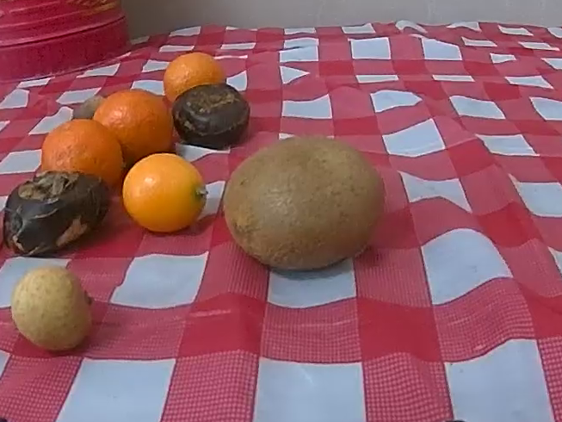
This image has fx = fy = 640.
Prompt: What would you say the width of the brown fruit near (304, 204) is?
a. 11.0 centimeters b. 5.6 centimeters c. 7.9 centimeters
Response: b

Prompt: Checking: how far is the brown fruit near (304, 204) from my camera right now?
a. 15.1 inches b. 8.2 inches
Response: b

